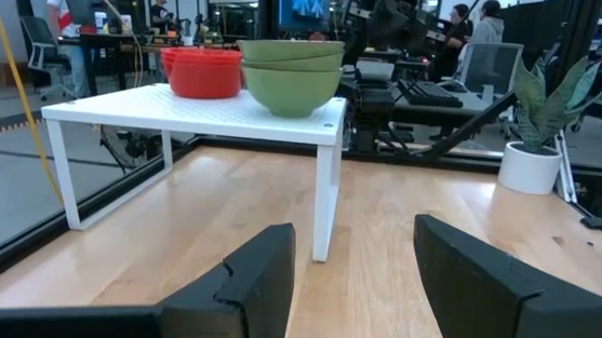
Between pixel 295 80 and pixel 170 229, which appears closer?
pixel 295 80

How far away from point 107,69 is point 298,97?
4436 millimetres

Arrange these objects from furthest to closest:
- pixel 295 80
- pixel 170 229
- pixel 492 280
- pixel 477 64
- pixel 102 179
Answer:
pixel 477 64, pixel 102 179, pixel 170 229, pixel 295 80, pixel 492 280

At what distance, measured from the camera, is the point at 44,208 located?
2.173 metres

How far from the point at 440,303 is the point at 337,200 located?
1.570 ft

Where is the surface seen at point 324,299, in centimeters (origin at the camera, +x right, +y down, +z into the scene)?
(2.4, 13.1, 35.1)

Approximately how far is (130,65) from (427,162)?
4.405 m

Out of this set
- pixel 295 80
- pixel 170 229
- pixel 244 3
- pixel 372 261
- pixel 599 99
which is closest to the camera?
pixel 295 80

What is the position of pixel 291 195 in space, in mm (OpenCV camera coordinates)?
(-15, 44, 571)

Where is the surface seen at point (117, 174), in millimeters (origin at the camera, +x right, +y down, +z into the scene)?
(-1390, 41, 2718)

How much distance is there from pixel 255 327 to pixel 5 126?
4510mm

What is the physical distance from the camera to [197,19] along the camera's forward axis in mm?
5002

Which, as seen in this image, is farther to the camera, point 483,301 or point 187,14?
point 187,14

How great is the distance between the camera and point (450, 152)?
77.4 cm

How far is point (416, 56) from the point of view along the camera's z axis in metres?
0.593

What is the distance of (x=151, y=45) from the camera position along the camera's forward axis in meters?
4.290

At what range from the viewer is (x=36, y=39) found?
188.72 inches

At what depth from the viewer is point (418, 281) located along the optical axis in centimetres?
38.0

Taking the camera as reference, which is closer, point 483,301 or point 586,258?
point 483,301

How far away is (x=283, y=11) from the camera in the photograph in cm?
109.4

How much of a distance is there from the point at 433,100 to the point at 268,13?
574mm

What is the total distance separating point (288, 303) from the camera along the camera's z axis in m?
0.091

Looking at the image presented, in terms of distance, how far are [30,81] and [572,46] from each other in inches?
249.54
